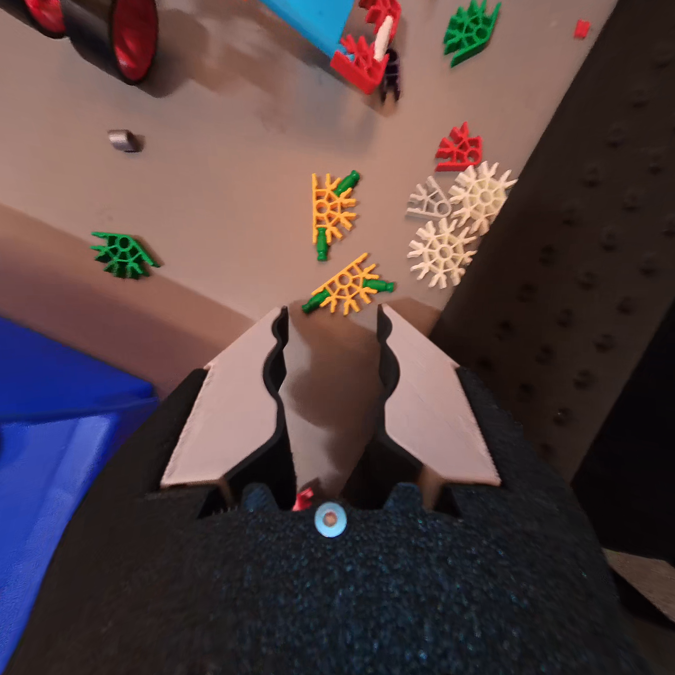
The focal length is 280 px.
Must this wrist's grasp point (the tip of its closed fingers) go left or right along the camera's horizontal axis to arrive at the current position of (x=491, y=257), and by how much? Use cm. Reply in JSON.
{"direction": "right", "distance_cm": 7.9}

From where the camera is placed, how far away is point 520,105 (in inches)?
6.27

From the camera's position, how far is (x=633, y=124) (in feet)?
0.457

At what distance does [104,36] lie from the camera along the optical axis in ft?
0.408

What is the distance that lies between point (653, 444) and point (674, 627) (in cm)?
25.0

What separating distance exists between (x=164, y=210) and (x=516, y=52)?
8.56 inches

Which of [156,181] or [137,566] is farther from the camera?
[156,181]

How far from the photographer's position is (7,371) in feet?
0.343

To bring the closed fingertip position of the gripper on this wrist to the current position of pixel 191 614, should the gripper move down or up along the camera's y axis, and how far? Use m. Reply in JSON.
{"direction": "down", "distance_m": 0.055}

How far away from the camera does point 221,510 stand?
62mm

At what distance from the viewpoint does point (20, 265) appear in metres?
0.161

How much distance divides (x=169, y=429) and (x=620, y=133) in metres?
0.231

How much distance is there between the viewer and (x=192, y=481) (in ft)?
0.200

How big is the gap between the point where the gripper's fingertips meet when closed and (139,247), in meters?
0.113

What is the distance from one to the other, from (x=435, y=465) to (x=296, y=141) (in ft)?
0.577

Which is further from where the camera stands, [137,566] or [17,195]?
[17,195]

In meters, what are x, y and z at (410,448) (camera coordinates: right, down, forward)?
(0.018, 0.026, 0.068)

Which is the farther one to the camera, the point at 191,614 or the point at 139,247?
the point at 139,247

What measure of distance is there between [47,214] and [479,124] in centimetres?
24.9

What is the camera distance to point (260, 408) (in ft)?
0.255

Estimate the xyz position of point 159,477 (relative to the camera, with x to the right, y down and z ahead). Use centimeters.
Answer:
(-3.9, 3.1, 6.2)

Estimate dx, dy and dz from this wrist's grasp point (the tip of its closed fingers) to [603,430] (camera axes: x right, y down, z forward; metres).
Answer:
(0.196, 0.084, 0.057)

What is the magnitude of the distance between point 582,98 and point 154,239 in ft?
0.784

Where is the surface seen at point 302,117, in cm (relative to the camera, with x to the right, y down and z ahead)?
(-2.0, -12.4, 16.0)

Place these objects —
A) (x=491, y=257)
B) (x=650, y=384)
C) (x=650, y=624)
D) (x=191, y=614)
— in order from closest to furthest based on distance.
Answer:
(x=191, y=614) < (x=491, y=257) < (x=650, y=384) < (x=650, y=624)

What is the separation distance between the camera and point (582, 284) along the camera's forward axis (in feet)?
0.463

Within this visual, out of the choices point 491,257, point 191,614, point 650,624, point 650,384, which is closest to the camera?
point 191,614
